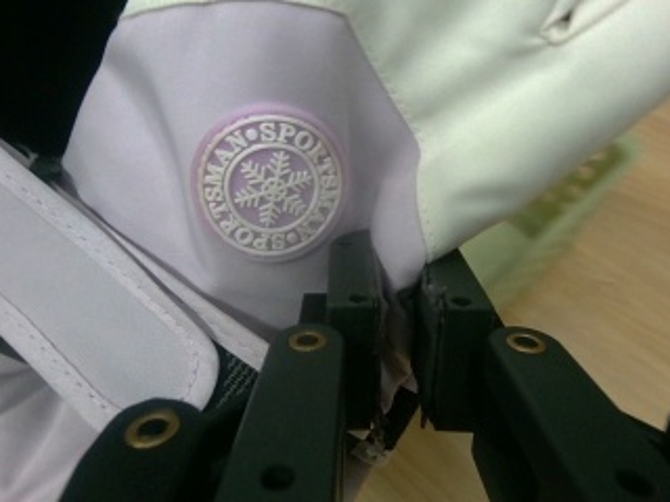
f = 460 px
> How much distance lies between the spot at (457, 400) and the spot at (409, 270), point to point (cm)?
2.6 cm
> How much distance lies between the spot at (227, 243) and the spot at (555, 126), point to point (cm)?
6.7 cm
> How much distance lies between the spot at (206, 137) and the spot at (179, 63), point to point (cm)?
1.5 cm
